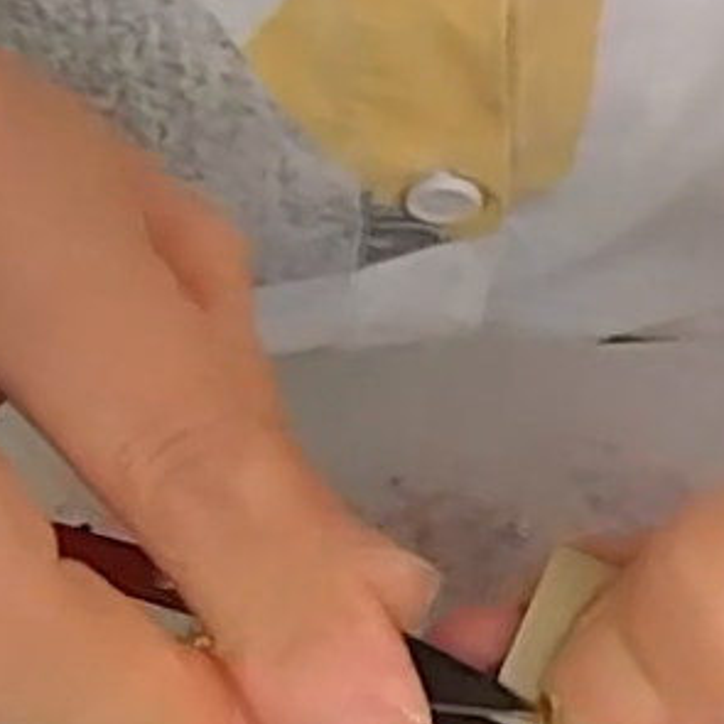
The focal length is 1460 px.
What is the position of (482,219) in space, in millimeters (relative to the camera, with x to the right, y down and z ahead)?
(21, -24, 249)

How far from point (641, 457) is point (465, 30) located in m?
0.104

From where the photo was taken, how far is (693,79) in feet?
0.761

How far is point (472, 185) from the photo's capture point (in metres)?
0.243

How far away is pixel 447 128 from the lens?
23.3 centimetres

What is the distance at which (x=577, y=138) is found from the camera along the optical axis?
0.785 feet

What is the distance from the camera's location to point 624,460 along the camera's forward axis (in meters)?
0.289

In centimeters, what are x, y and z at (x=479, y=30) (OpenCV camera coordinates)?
(1.8, -4.9, 22.2)

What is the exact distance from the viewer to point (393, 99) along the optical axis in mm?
230

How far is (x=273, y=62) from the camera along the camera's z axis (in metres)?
0.228

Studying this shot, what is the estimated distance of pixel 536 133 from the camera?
0.238 m

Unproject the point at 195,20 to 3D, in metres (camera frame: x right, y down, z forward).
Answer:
(-0.025, -0.051, 0.225)

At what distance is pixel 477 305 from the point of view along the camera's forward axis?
0.267 metres
